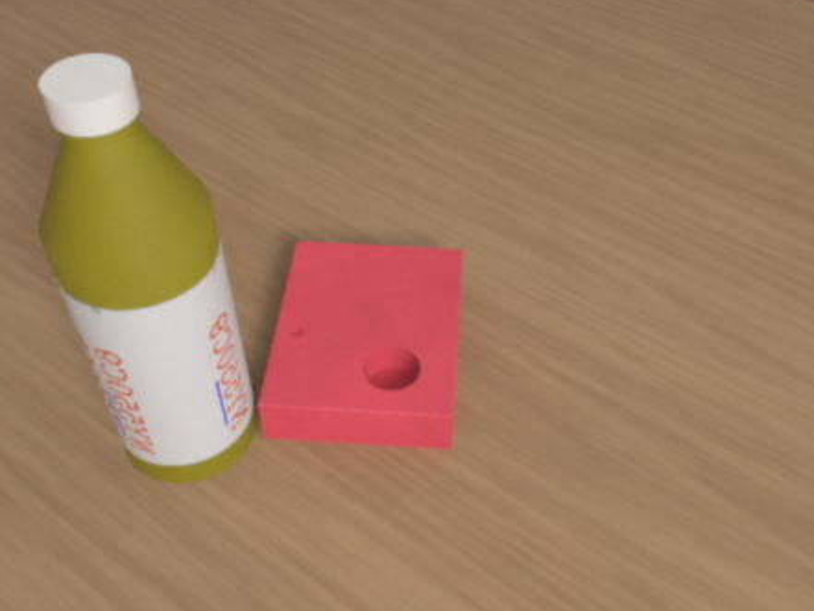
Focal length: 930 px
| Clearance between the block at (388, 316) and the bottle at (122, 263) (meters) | 0.005 |
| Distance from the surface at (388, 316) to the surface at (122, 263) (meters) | 0.166 |
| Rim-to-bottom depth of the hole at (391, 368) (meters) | 0.016 |
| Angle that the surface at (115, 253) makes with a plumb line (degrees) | 26 |
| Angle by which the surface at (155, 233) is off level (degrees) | 64 |
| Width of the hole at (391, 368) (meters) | 0.028 |
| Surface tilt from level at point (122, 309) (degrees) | 89 |
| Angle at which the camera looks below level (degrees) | 46 |
